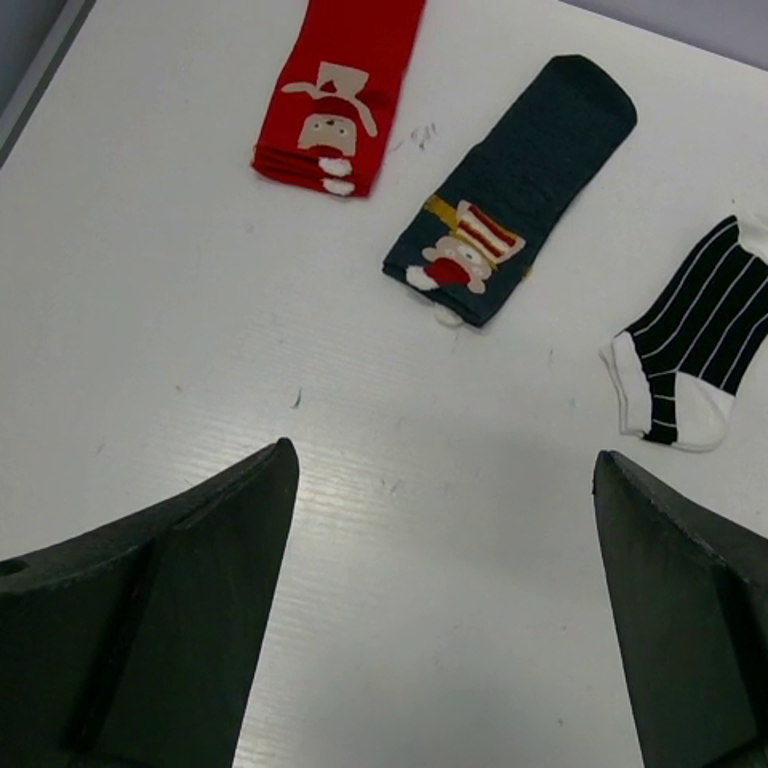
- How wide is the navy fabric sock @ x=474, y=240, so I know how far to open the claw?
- 78 mm
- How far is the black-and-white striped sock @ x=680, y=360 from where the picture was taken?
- 426 mm
